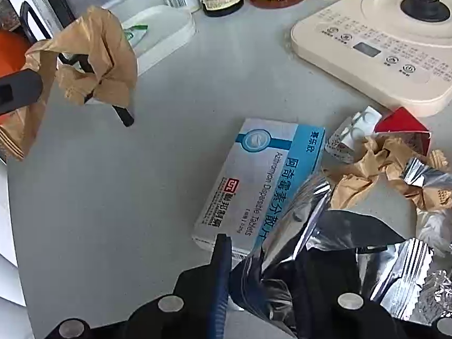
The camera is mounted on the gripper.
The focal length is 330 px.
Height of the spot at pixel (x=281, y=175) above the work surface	22 millimetres
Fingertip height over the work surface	83 millimetres
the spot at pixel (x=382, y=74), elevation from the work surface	27 millimetres
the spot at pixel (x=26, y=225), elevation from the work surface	0 millimetres
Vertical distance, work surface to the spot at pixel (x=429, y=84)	28 millimetres
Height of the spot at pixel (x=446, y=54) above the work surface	28 millimetres
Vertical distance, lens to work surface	205 millimetres
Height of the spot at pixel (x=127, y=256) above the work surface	0 millimetres
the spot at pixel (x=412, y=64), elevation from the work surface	28 millimetres
